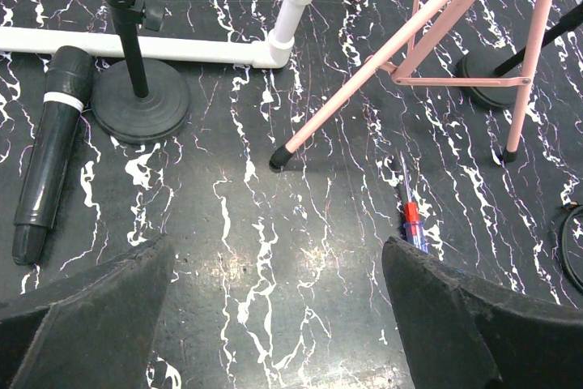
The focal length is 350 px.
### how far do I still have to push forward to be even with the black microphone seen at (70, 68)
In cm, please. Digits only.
26.4

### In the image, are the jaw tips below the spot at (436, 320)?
nope

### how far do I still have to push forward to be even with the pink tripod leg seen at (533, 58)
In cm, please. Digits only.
27.5

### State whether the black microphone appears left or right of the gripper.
left

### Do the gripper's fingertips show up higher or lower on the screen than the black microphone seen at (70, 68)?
lower

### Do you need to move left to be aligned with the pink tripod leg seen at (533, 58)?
nope

